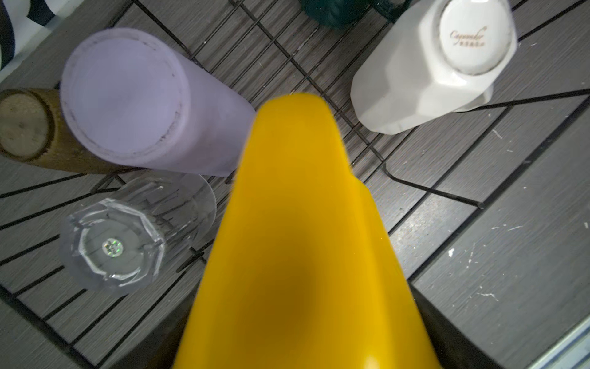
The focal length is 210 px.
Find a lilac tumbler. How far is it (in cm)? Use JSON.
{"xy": [150, 112], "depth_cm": 9.8}
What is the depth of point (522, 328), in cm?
28.4
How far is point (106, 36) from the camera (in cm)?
9.4
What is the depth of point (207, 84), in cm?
12.0
